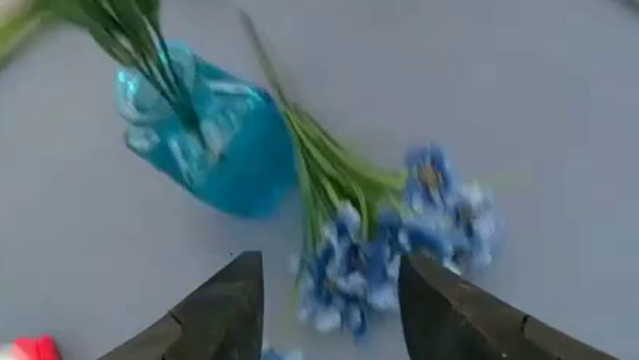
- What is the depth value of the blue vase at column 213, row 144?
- Estimated at 9.9 in.
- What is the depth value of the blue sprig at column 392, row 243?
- Estimated at 10.1 in.
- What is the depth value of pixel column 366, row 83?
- Estimated at 13.7 in.
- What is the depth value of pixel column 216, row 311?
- Estimated at 2.9 in.
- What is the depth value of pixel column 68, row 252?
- Estimated at 14.3 in.
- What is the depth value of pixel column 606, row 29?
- Estimated at 12.3 in.
